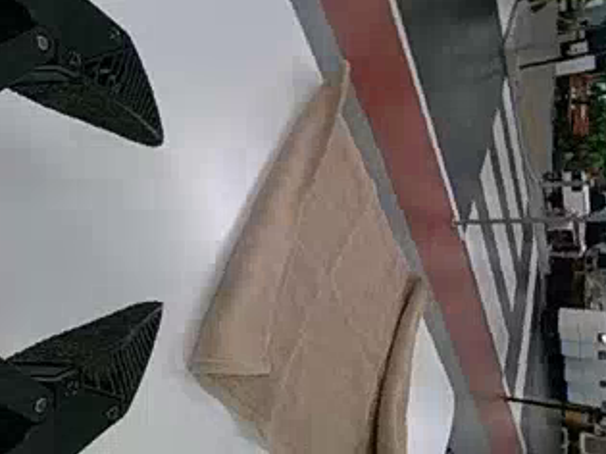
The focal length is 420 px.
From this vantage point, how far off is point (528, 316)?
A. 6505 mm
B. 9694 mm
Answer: A. 6505 mm
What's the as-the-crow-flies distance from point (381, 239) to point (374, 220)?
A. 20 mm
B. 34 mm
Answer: B. 34 mm
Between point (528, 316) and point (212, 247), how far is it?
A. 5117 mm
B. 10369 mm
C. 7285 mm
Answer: C. 7285 mm
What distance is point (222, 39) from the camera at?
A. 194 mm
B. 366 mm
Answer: B. 366 mm
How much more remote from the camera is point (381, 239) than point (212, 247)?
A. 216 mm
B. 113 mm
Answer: A. 216 mm
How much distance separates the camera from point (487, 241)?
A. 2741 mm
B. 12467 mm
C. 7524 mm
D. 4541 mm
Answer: D. 4541 mm
